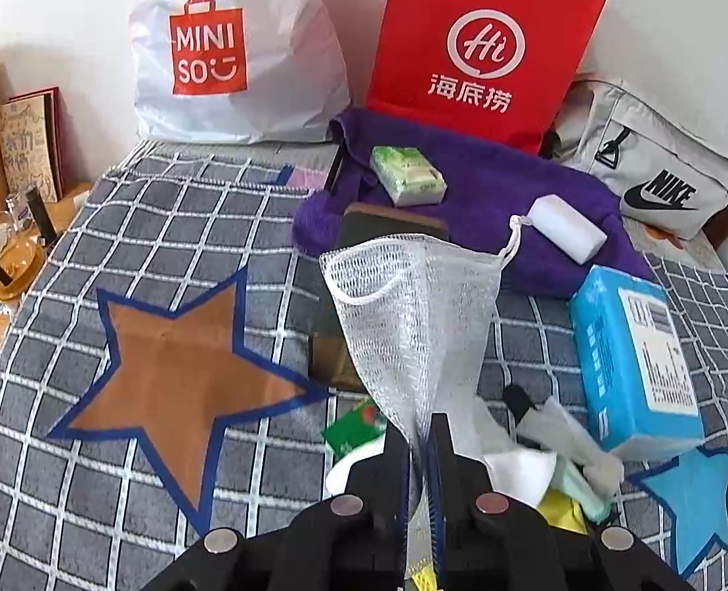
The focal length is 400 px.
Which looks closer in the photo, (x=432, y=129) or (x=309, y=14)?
(x=309, y=14)

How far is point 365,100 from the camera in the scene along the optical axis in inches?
18.59

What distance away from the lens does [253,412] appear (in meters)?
0.24

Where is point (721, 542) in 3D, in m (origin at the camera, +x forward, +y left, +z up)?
(0.195, -0.308, -0.216)

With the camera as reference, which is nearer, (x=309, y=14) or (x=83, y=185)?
(x=309, y=14)

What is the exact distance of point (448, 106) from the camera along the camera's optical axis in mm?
430

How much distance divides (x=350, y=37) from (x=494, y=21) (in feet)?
0.65

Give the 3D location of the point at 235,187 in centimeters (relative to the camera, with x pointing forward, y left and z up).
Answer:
(37.7, 12.8, 10.7)

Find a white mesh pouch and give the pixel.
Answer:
[415, 307]

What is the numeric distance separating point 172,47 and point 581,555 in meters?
0.46

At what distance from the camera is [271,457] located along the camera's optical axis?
227 mm

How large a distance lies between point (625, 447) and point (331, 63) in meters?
0.45

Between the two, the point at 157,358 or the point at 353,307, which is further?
the point at 157,358

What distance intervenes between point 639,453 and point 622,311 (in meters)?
0.11

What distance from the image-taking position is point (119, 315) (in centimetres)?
26.8

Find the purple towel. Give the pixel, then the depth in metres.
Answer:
[487, 196], 0.427 metres

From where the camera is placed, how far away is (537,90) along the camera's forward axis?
396 mm

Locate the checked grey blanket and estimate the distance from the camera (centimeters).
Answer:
(92, 458), 20.1 centimeters

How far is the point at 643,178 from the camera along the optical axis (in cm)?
43.0

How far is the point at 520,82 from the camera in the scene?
15.41 inches
